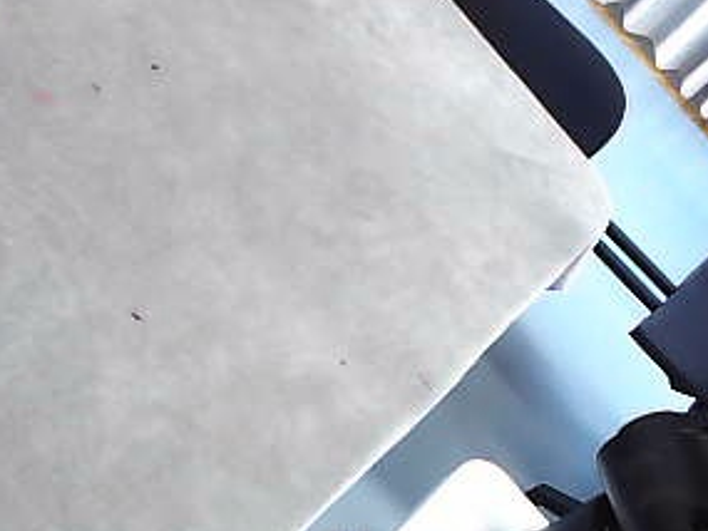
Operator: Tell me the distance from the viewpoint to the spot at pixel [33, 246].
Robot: approx. 517 millimetres
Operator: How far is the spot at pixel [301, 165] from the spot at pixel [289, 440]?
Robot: approx. 204 millimetres
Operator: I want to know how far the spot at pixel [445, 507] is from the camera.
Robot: approx. 586 millimetres
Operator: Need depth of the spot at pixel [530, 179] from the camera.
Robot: approx. 846 millimetres
